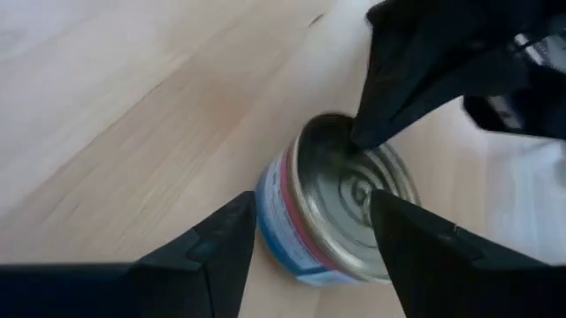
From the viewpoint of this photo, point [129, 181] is 13.0 cm away.
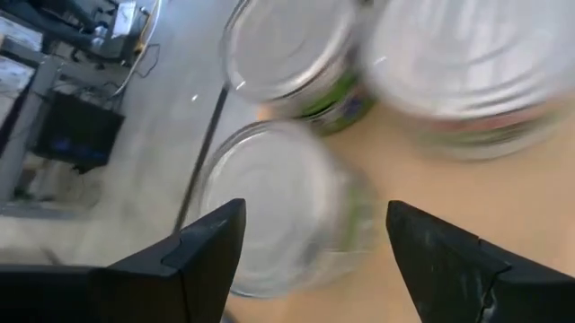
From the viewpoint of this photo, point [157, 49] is 221.9 cm away.
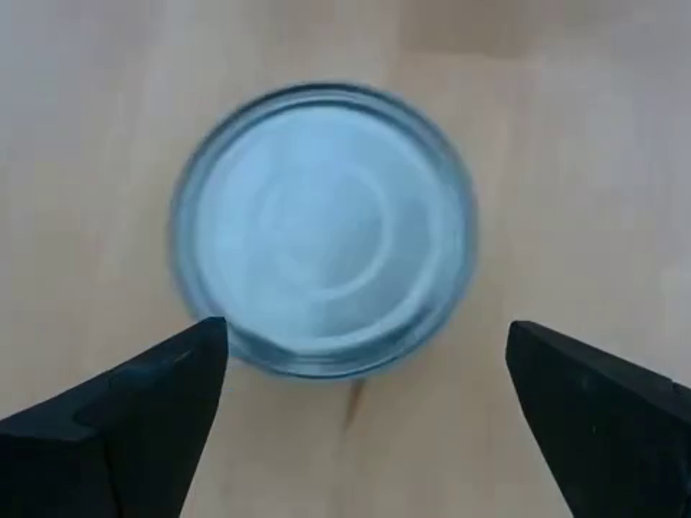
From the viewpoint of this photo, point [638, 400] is 7.1 cm away.
